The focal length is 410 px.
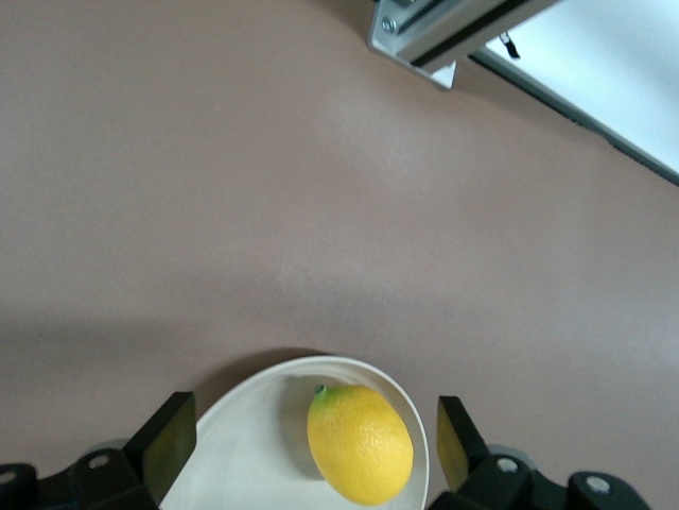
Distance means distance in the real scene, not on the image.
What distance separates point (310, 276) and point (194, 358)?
9.3 centimetres

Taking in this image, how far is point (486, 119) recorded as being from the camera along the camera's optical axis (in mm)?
367

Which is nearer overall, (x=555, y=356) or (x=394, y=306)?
(x=394, y=306)

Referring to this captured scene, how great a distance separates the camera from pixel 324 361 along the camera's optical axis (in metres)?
0.271

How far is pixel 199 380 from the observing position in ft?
0.856

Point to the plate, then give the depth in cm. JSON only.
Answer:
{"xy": [244, 446], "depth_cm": 26.8}

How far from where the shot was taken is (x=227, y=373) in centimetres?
26.9

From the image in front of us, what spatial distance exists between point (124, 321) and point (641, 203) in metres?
0.548

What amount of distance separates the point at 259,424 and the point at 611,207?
17.03 inches

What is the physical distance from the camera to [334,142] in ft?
0.984

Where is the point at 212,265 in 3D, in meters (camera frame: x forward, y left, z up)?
(0.263, 0.083, -0.004)

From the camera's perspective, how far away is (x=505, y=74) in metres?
0.375

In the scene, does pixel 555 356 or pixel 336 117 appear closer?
pixel 336 117

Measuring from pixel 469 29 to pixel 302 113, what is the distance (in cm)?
12.4

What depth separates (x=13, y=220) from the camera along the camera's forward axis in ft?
0.710

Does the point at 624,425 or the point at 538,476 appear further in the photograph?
the point at 624,425

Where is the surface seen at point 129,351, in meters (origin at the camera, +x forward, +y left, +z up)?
(0.243, 0.127, -0.054)

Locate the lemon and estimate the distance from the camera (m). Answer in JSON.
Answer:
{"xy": [361, 444], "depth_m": 0.240}

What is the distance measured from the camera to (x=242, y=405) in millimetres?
262
